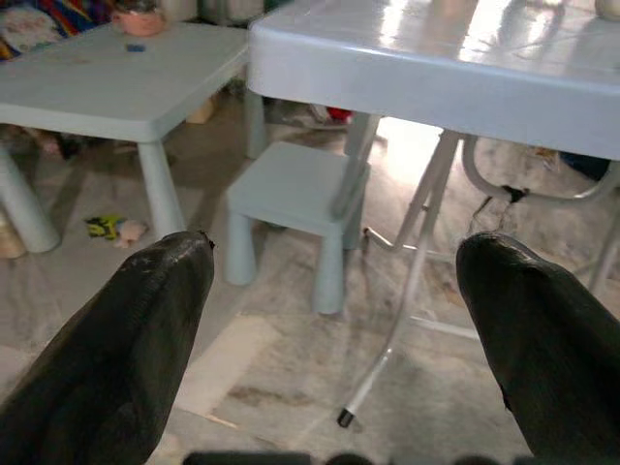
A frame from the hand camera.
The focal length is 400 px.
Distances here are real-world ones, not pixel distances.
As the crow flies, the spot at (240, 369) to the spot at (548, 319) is 904 millimetres.
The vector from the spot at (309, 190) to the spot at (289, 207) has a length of 83 millimetres.
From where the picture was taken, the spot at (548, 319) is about 68 millimetres away.
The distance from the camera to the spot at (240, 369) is 894 millimetres.
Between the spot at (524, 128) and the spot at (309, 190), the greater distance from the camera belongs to the spot at (309, 190).
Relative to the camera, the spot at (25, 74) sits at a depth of 877 millimetres.
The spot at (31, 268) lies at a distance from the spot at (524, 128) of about 1154 millimetres.
